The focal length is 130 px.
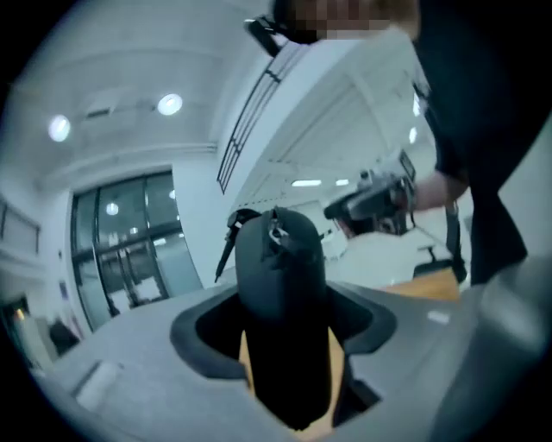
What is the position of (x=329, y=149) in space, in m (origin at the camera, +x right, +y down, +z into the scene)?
(1.020, -1.456, 2.463)

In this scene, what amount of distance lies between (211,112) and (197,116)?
1.176 ft

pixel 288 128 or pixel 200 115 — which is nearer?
pixel 288 128

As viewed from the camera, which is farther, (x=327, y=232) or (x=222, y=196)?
(x=327, y=232)

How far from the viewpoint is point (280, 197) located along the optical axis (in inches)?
166.26

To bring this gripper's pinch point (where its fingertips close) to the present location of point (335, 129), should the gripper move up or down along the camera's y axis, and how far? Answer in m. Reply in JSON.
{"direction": "up", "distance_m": 1.589}

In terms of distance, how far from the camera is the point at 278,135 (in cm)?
140.3

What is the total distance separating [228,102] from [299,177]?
8.641 feet

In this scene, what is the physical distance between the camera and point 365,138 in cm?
235.8

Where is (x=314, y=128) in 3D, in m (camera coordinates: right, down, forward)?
(0.507, -1.399, 1.740)

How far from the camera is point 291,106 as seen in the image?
3.628ft

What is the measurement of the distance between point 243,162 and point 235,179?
425 mm

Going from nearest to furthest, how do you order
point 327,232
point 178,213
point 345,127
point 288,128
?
point 288,128 → point 345,127 → point 178,213 → point 327,232

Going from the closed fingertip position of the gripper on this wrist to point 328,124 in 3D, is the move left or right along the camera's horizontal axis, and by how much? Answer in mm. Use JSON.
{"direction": "right", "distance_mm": 728}

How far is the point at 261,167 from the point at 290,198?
282.2 centimetres

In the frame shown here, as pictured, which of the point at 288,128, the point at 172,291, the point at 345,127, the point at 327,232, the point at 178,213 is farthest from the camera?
the point at 327,232

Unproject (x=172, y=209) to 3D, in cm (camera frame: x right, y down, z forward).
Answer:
(-282.2, -24.5, 280.6)

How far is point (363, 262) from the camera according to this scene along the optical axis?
2907 mm

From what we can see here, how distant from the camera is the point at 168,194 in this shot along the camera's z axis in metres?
2.847

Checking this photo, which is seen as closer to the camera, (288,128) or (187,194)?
(288,128)

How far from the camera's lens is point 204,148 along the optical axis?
326.5cm

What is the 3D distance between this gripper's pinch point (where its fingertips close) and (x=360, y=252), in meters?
4.229

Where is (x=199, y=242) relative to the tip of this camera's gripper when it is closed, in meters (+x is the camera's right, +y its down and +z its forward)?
(-1.891, 0.486, 2.575)

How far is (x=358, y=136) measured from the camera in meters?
2.239

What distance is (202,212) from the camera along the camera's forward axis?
292.4cm

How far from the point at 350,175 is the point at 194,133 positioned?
213.32 inches

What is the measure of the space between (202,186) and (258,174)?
2050 millimetres
